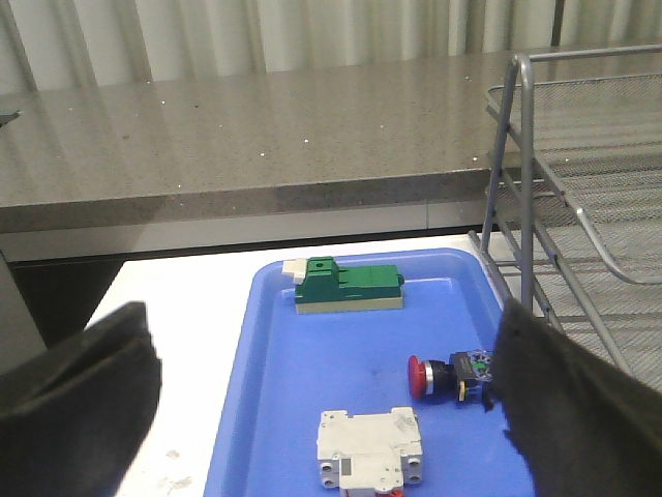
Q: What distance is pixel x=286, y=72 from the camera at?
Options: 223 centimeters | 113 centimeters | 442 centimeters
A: 113 centimeters
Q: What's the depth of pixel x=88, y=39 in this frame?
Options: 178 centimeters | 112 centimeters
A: 112 centimeters
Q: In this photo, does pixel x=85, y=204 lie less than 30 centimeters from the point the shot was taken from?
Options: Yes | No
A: No
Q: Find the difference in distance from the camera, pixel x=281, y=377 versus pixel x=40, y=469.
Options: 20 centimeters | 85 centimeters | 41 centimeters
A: 41 centimeters
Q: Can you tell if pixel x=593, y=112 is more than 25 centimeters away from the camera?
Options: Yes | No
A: Yes
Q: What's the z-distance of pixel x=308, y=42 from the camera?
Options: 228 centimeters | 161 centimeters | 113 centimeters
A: 113 centimeters
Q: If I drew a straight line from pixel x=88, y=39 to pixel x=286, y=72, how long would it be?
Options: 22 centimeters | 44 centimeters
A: 44 centimeters
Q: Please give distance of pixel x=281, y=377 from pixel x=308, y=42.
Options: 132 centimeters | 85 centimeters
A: 85 centimeters
